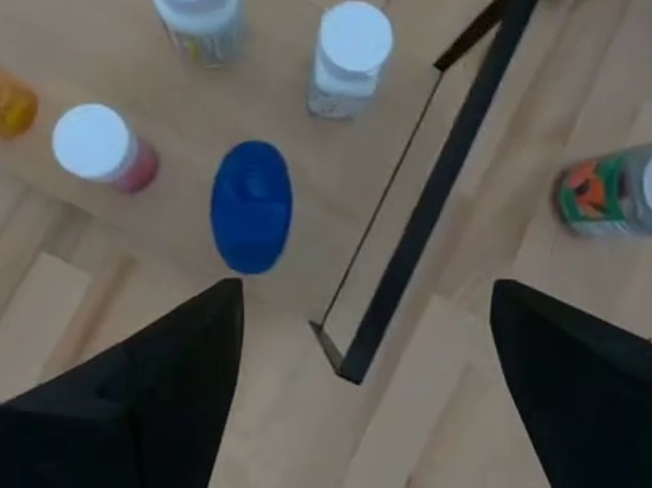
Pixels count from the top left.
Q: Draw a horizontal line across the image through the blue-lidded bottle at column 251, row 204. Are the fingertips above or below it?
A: below
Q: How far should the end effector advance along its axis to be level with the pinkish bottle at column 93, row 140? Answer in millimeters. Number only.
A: 163
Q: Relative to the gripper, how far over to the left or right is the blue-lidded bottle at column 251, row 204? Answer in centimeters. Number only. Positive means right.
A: -5
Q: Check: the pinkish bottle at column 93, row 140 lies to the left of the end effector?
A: yes
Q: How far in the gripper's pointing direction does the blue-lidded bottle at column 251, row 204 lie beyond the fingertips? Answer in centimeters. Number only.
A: 15
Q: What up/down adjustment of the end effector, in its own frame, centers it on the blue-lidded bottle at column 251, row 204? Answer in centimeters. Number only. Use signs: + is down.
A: 3
